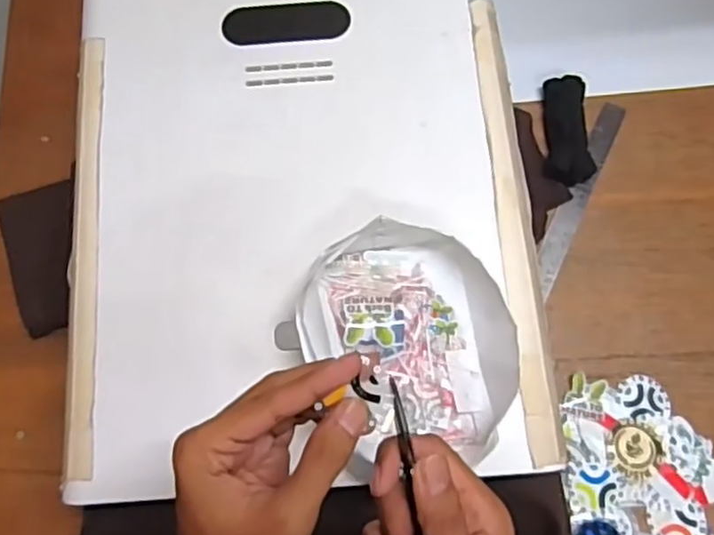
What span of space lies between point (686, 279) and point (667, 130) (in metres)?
0.180

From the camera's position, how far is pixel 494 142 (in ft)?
2.021

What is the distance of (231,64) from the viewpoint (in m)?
0.631

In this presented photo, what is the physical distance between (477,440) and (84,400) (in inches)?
12.55

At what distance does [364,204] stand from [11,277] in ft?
1.379

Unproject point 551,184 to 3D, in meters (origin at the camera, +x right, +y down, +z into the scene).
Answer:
(0.219, -0.095, 0.776)

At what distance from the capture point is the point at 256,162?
1.999 feet

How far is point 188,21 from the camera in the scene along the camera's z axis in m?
0.639

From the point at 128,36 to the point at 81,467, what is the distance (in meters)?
0.395

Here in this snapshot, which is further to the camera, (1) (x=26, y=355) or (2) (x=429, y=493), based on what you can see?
(1) (x=26, y=355)

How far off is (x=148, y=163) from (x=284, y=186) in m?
0.127

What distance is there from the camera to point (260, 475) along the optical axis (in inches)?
14.11

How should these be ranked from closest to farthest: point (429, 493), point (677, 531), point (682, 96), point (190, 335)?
1. point (429, 493)
2. point (190, 335)
3. point (677, 531)
4. point (682, 96)

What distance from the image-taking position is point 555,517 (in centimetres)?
62.9

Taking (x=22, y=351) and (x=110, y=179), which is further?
(x=22, y=351)

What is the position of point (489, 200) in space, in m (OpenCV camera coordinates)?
(0.115, -0.059, 0.601)

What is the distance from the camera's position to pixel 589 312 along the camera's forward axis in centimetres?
75.3

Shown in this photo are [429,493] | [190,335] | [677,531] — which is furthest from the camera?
[677,531]

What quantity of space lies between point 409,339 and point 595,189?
1.177 feet

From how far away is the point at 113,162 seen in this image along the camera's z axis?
0.604m

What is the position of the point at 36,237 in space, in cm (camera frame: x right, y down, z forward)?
(-35.9, -3.4, 74.3)

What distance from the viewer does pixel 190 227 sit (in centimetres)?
59.2
